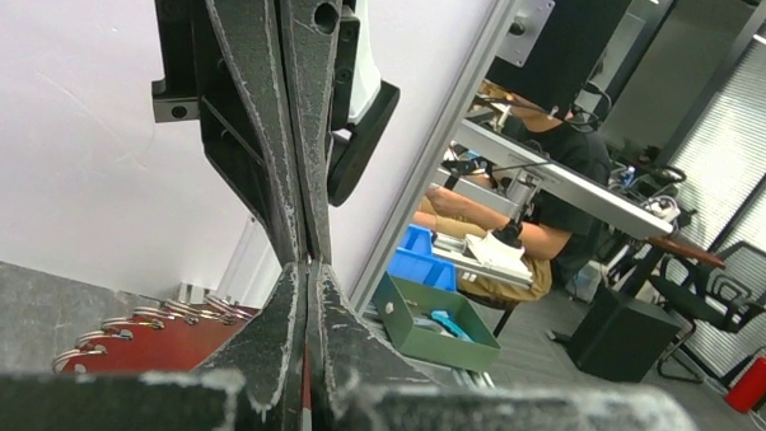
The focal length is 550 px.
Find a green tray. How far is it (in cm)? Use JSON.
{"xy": [431, 347], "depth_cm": 98.3}
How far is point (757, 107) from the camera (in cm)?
399.6
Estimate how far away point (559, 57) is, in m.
0.906
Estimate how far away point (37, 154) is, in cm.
79.3
